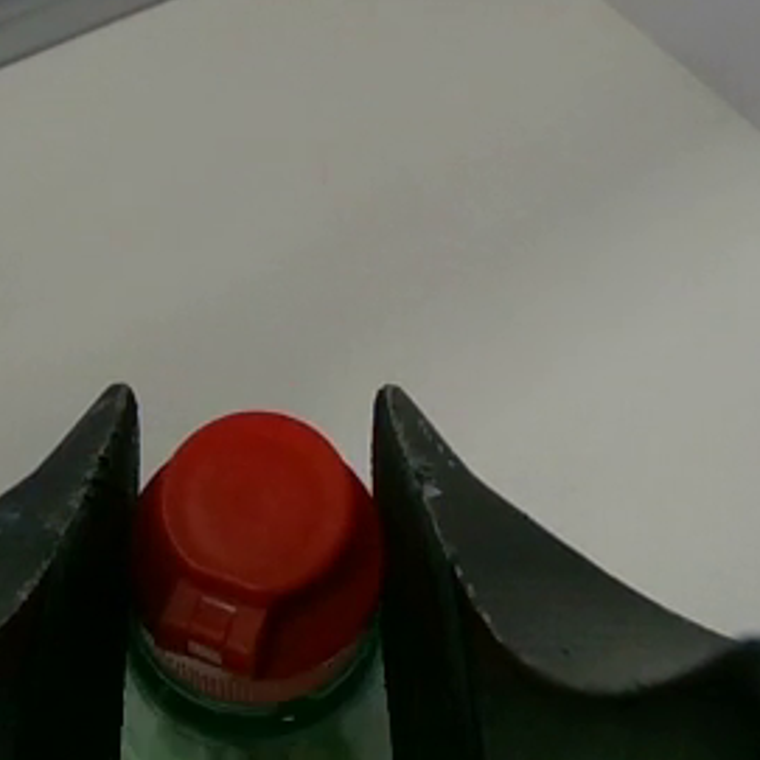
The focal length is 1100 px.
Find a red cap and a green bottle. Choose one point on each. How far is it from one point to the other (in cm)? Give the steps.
Red cap: at (262, 539), depth ≈ 11.7 cm
Green bottle: at (253, 736), depth ≈ 13.1 cm
Offset across the image ≈ 2.7 cm
Depth offset = 13.1 - 11.7 = 1.4 cm
Total distance = √(offset across the image² + depth offset²) = √(2.7² + 1.4²) = 3.0 cm
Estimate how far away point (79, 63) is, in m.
0.595
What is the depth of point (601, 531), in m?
0.462
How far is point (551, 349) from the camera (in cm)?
51.4
